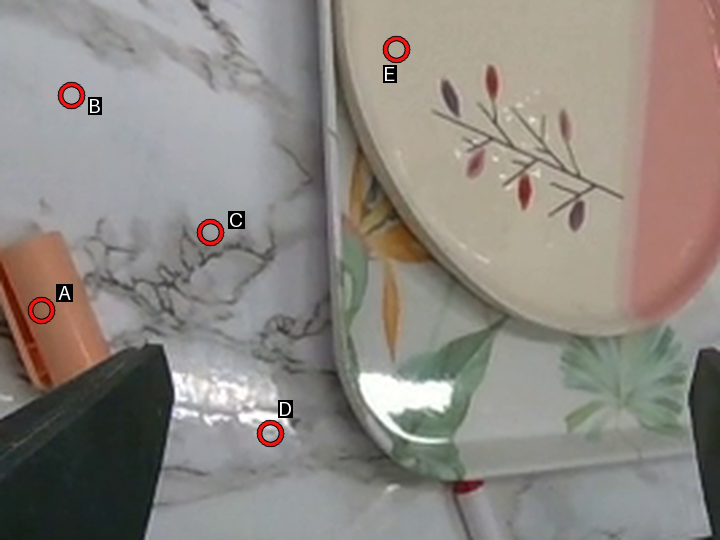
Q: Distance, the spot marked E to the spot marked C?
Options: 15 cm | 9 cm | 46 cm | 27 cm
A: 9 cm
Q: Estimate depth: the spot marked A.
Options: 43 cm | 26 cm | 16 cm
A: 26 cm
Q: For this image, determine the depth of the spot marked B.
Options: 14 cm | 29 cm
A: 29 cm
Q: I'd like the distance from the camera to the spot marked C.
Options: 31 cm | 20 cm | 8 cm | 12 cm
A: 31 cm
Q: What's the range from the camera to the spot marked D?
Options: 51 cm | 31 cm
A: 31 cm
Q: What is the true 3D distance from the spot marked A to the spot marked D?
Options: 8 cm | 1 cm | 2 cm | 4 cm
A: 8 cm
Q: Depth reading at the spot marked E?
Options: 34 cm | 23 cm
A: 34 cm
